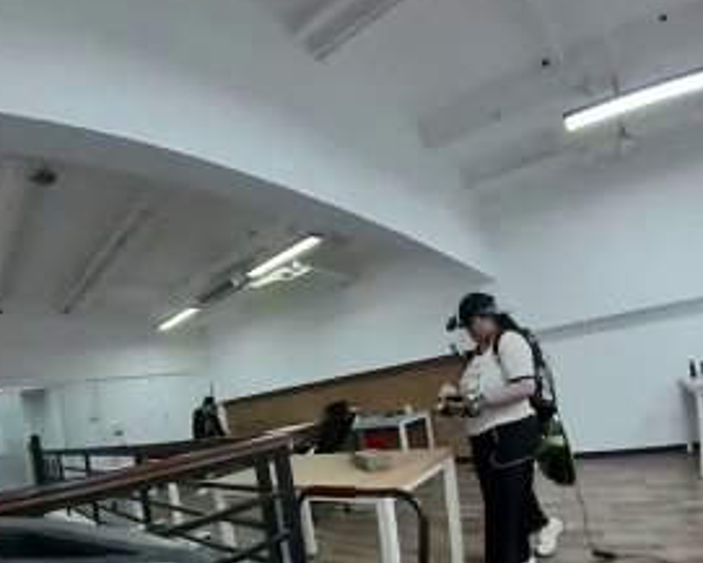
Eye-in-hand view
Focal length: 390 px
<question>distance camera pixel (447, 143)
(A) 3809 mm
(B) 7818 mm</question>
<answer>A</answer>
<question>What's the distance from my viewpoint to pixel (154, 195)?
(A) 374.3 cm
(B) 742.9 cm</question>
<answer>A</answer>
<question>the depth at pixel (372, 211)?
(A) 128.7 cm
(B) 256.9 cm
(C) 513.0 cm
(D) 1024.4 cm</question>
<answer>B</answer>
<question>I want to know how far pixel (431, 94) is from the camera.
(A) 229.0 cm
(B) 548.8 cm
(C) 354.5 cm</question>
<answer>C</answer>
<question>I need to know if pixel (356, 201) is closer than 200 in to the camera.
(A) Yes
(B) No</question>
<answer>A</answer>
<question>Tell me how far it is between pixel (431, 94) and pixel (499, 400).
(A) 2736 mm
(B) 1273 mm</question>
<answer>A</answer>
